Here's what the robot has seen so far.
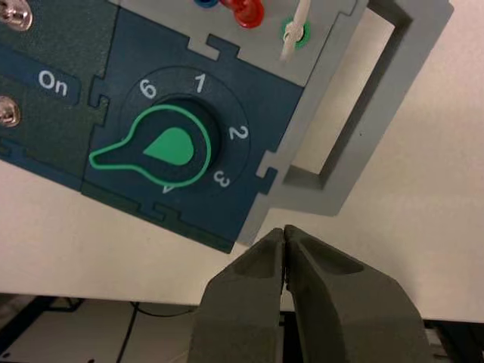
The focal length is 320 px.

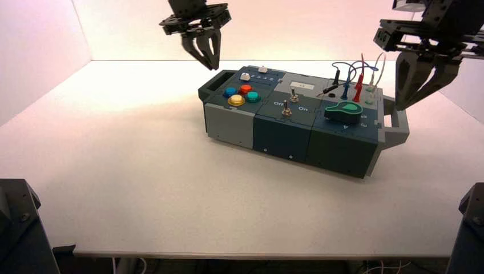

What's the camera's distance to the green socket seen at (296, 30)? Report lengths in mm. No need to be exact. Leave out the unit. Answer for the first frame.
142
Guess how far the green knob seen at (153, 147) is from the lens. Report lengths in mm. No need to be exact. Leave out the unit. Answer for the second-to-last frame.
165
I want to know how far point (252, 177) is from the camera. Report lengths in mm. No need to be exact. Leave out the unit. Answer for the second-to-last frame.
180
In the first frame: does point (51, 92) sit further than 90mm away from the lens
Yes.
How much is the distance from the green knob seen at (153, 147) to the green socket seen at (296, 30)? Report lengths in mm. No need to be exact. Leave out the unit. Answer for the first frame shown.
88
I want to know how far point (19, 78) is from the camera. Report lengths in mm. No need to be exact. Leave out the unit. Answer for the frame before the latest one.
185
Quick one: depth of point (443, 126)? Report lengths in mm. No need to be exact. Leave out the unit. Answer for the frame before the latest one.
241
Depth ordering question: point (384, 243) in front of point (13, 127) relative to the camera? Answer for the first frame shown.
No.
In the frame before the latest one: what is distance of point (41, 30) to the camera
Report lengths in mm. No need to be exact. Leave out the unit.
172
